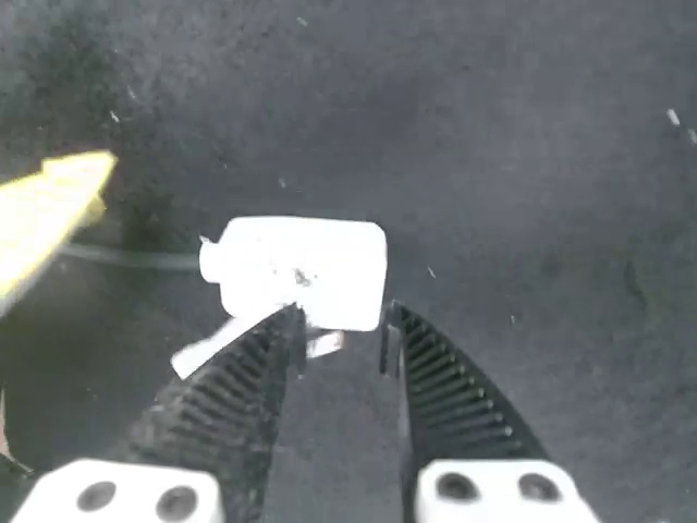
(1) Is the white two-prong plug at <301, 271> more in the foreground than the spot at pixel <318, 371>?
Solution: yes
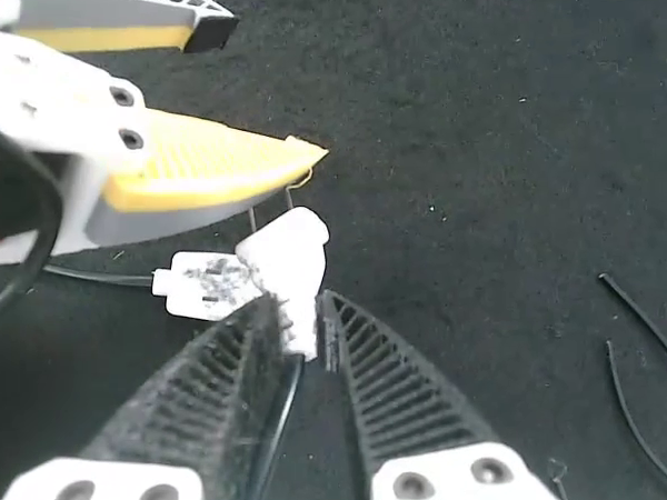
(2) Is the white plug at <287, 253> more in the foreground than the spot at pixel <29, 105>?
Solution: no
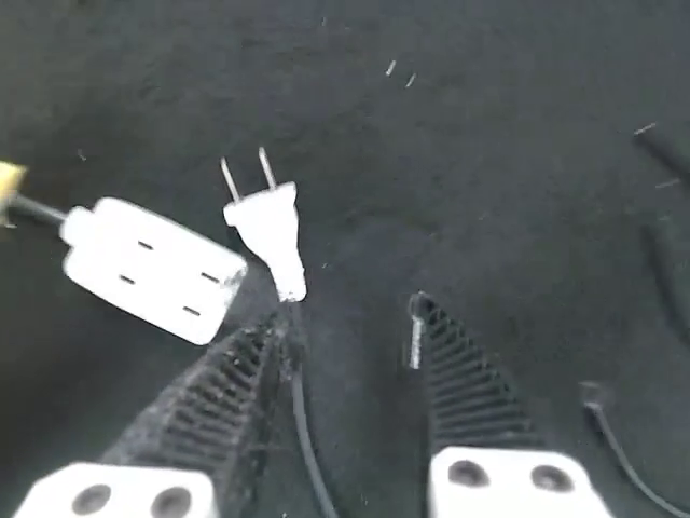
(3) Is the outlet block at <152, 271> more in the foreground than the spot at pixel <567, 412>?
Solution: yes
